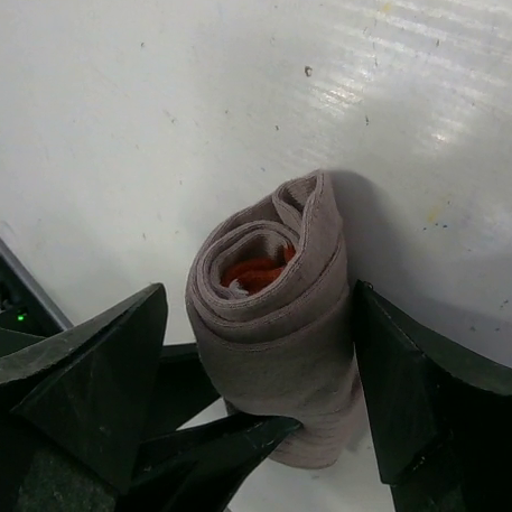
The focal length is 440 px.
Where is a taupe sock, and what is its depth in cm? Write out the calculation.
Position in the image: (273, 346)
Endpoints: (195, 333), (347, 316)
Apparent size = √((347 - 195)² + (333 - 316)²) = 153 px
True size ≈ 4.6 cm
Depth = focal length × true size / apparent size = 440 × 4.6 / 153 = 13.2 cm
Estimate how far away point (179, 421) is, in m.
0.18
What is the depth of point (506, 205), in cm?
10.8
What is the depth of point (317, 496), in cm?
21.2
